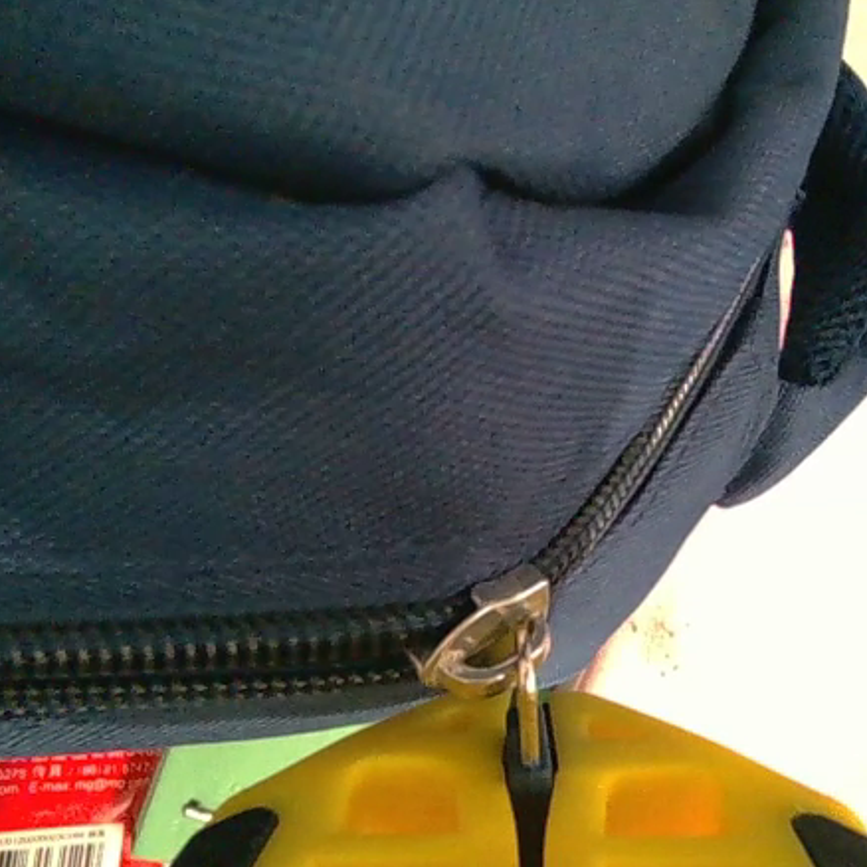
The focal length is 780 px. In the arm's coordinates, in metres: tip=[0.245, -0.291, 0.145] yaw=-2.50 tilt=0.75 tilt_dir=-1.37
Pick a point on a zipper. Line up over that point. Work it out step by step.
Zipper: at (145, 664)
Where the gripper would land: (356, 661)
Gap right in the image ≈ -0.043 m
Gap up in the image ≈ 0.009 m
Image right, in the arm's axes = (cos(yaw), sin(yaw)) = (cos(-2.50), sin(-2.50)) = (-0.801, -0.598)
Image up, in the arm's axes = (-sin(yaw), cos(yaw)) = (0.598, -0.801)
Move = gap right · image right + gap up · image up = -0.043 · (-0.801, -0.598) + 0.009 · (0.598, -0.801) = (0.040, 0.019) m
Target = tip + move = (0.245, -0.291) + (0.040, 0.019) = (0.285, -0.272) m
Length of the move = √(0.040² + 0.019²) = 0.044 m
Lined up before moving (within 0.02 m)? 0.044 ≥ 0.02, so no
